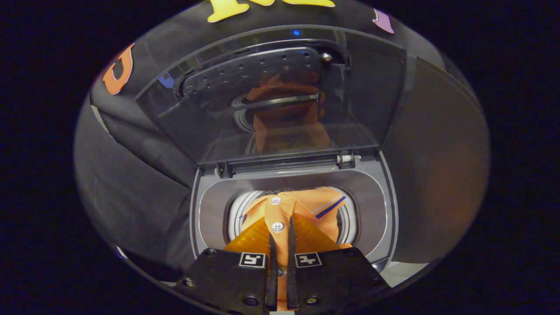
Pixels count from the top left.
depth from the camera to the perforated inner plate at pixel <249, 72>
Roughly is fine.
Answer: 117mm
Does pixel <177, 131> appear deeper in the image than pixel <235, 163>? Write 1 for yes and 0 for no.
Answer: 0
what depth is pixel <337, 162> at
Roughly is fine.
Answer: 220mm
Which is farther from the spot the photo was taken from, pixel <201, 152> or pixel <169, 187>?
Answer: pixel <169, 187>
